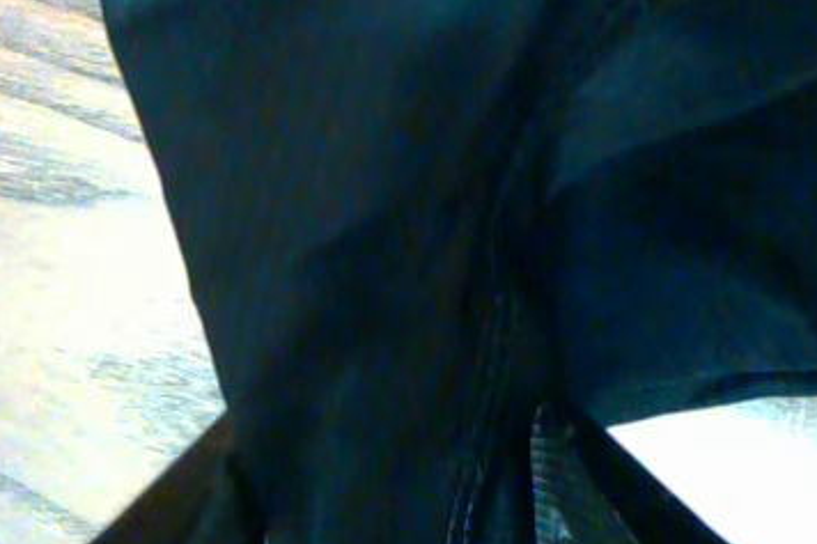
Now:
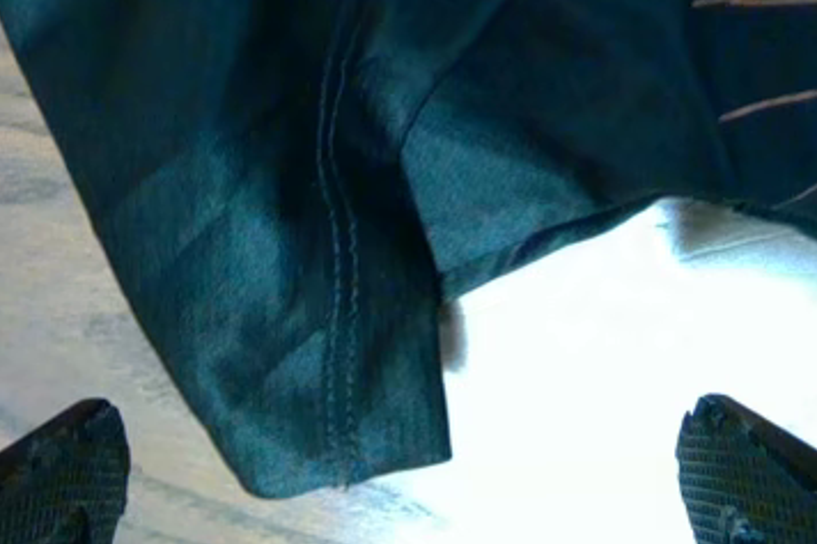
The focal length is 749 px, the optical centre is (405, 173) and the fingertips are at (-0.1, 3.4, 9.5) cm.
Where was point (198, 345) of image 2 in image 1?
[319, 485]
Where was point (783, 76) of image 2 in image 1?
out of view
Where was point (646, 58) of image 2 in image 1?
out of view
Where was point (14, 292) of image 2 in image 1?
[7, 308]
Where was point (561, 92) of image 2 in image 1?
out of view
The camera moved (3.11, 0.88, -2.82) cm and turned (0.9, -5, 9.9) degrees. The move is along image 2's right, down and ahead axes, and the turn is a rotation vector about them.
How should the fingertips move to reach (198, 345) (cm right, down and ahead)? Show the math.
In image 1: (319, 485)
Lens distortion: small
Without the rotation = (319, 485) rotated by (-0.9, 5, -9.9) degrees = (440, 502)
Shift in x = 440 - 198 = 242 px
Pixels from centre = 440 - 405 = 35 px
Depth = (focal length * move right - pixels from centre * move ahead) / shift = (749 * 3.11 - 35 * (-2.82)) / 242 = (2329.39 - (-98.7)) / 242 = 2428.09 / 242 = 10.0 cm
Right of the camera = (x - centre x) * depth / focal length = (198 - 405) * 10.0 / 749 = -2.8 cm
Down from the camera = (y - centre y) * depth / focal length = (345 - 173) * 10.0 / 749 = 2.3 cm
From the fingertips = (right, down, depth) - fingertips = (-2.8, 2.3, 10.0) - (-0.1, 3.4, 9.5) = (-2.7, -1.1, 0.5) cm
Would closing now pinch that exact spot? maybe
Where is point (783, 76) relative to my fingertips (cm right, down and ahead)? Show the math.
In image 1: out of view, so can't triangulate
Estimated depth ~ 9.1 cm
Right of the camera = (x - centre x) * depth / focal length = (783 - 405) * 9.1 / 749 = 4.6 cm
Down from the camera = (y - centre y) * depth / focal length = (76 - 173) * 9.1 / 749 = -1.2 cm
From the fingertips = (right, down, depth) - fingertips = (4.6, -1.2, 9.1) - (-0.1, 3.4, 9.5) = (4.7, -4.6, -0.4) cm
Would closing now pinch that exact spot? no
